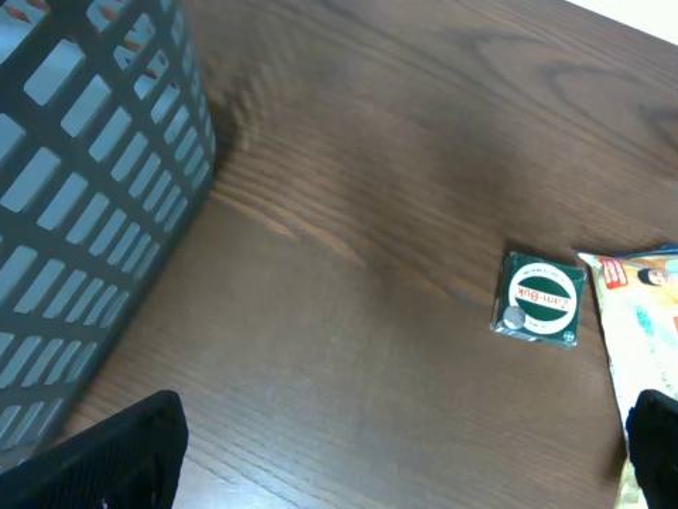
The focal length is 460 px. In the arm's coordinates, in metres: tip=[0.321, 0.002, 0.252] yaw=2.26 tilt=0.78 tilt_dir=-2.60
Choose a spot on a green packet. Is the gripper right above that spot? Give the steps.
Green packet: at (538, 287)
Going straight down, the gripper lands at: (351, 407)
Offset right in the picture ≈ 0.141 m
Offset up in the picture ≈ 0.091 m
Picture right, in the arm's axes = (cos(yaw), sin(yaw)) = (cos(2.26), sin(2.26)) = (-0.636, 0.772)
Picture up, in the arm's axes = (-sin(yaw), cos(yaw)) = (-0.772, -0.636)
Move = offset right × picture right + offset up × picture up = 0.141 × (-0.636, 0.772) + 0.091 × (-0.772, -0.636) = (-0.160, 0.051) m
Target = tip + move = (0.321, 0.002) + (-0.160, 0.051) = (0.161, 0.053) m
Length of the move = √((-0.160)² + 0.051²) = 0.168 m
Lined up (within 0.02 m)? 0.168 ≥ 0.02, so no
